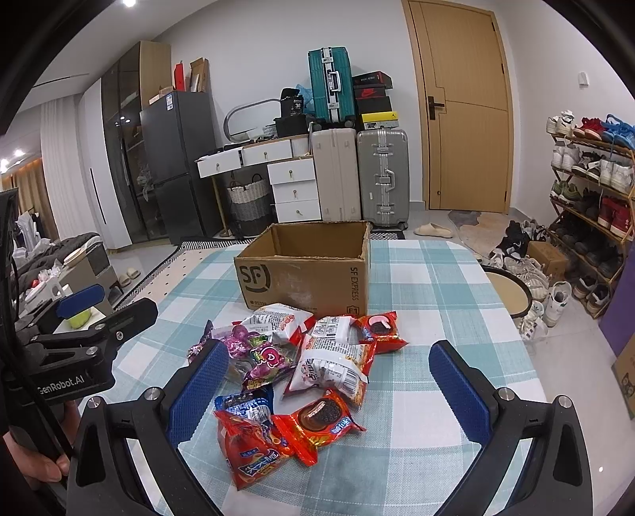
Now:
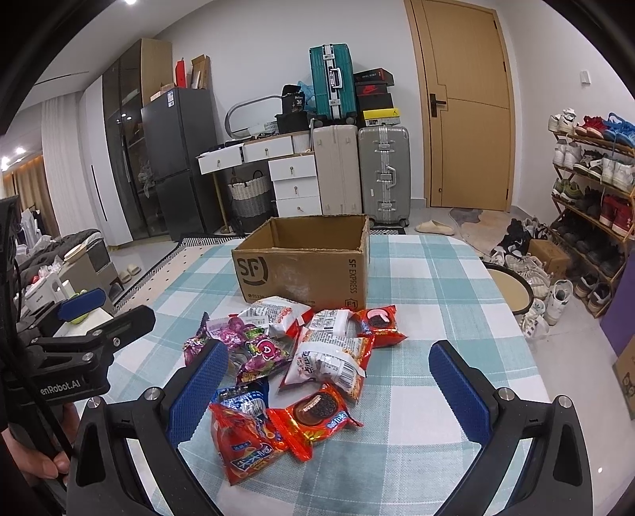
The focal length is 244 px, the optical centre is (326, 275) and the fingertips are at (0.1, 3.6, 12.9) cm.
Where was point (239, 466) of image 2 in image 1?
[246, 472]
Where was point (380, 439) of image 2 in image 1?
[383, 443]
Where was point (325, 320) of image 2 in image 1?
[327, 326]
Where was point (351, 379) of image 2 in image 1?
[354, 385]
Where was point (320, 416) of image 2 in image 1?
[325, 422]
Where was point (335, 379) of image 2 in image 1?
[339, 386]
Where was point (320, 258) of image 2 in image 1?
[323, 266]
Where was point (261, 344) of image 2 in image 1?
[265, 351]
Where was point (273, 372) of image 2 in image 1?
[277, 379]
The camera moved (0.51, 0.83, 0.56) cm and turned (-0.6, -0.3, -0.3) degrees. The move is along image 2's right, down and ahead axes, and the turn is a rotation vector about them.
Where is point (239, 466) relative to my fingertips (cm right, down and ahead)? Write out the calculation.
In image 1: (246, 472)
Lens distortion: too large to triangulate
Estimated depth ≈ 17.7 cm
Right of the camera ≈ -8.8 cm
Down from the camera ≈ 19.1 cm
From the fingertips = (right, down, depth) - fingertips = (-8.8, 19.1, 17.7) - (0.1, 3.6, 12.9) = (-8.9, 15.5, 4.8) cm
Is that point where the fingertips would close? no
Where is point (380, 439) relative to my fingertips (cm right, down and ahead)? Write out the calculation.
In image 1: (383, 443)
Lens distortion: too large to triangulate
Estimated depth ≈ 22.6 cm
Right of the camera ≈ 6.1 cm
Down from the camera ≈ 18.5 cm
From the fingertips = (right, down, depth) - fingertips = (6.1, 18.5, 22.6) - (0.1, 3.6, 12.9) = (6.0, 14.9, 9.7) cm
Is that point where the fingertips would close? no
